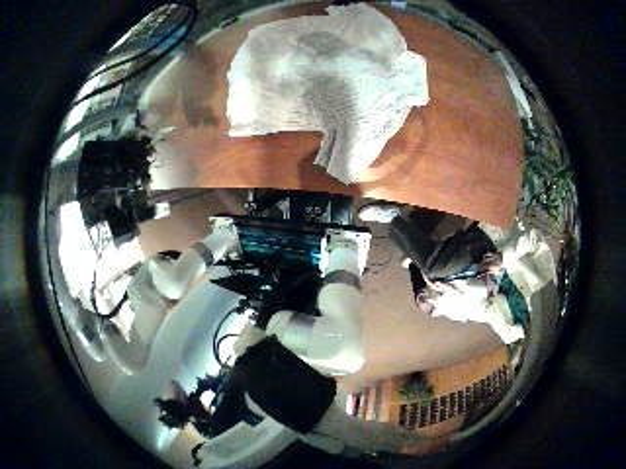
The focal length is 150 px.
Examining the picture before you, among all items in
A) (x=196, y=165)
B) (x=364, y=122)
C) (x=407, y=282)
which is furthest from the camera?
(x=407, y=282)

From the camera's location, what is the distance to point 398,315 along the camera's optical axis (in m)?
1.433

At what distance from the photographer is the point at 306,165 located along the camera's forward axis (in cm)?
31.7

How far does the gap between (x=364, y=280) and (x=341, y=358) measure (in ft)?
4.250

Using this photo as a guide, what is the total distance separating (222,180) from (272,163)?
18.6 centimetres

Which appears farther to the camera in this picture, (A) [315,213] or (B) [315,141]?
(A) [315,213]

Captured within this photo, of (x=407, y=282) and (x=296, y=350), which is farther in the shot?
(x=407, y=282)

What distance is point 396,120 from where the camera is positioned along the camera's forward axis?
21.1 cm

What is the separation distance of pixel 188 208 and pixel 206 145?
1.786 meters

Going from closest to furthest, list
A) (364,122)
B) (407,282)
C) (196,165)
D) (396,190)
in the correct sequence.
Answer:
(364,122) < (396,190) < (196,165) < (407,282)

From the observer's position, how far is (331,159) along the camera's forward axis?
29.2 centimetres

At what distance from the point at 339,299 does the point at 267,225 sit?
13.12 inches

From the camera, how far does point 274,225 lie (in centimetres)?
47.7

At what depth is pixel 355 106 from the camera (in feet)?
0.744

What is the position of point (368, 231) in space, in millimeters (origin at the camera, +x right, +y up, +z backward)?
(175, -2, -406)

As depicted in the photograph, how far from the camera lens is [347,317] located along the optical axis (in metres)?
0.228

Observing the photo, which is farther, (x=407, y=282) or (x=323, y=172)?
(x=407, y=282)

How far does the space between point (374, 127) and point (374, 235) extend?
3.259 feet

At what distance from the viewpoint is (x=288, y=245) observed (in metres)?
0.496

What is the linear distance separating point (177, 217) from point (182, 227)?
0.187 metres

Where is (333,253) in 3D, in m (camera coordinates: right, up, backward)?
(0.072, -0.063, -0.411)

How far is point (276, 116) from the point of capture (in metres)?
0.268

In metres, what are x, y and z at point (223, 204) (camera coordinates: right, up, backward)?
(-0.875, 0.278, -1.402)
